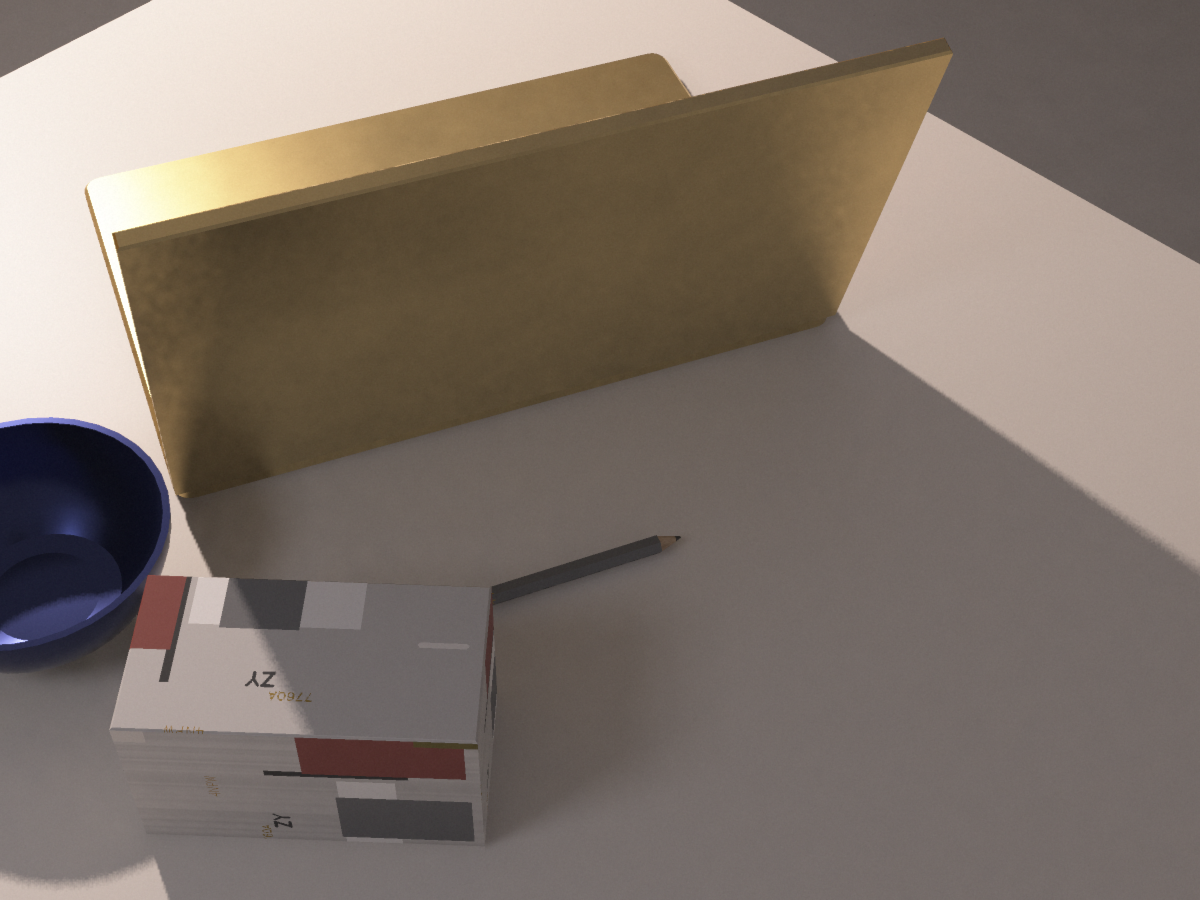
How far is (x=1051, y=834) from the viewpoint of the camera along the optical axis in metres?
0.678

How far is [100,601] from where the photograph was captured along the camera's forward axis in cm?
73.7

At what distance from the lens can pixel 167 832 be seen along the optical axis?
670mm

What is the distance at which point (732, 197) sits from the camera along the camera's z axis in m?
0.713

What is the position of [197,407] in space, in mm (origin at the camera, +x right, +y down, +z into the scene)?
(-161, -17, 709)

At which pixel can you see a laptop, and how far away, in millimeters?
(492, 251), 684 millimeters

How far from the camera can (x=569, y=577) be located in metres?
0.748

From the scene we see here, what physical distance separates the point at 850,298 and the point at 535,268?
0.718 ft

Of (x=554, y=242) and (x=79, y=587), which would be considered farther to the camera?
(x=79, y=587)

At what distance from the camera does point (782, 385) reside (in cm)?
82.9

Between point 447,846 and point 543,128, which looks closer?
point 447,846

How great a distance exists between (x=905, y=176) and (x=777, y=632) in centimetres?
30.3

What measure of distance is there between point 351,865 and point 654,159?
0.288 m

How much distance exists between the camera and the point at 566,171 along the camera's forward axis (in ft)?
2.139

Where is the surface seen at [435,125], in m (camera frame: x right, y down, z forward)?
(-0.086, -0.170, 0.931)

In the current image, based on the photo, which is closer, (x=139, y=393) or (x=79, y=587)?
(x=79, y=587)

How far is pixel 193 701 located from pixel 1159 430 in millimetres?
453

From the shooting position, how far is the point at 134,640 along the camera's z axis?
0.640 metres
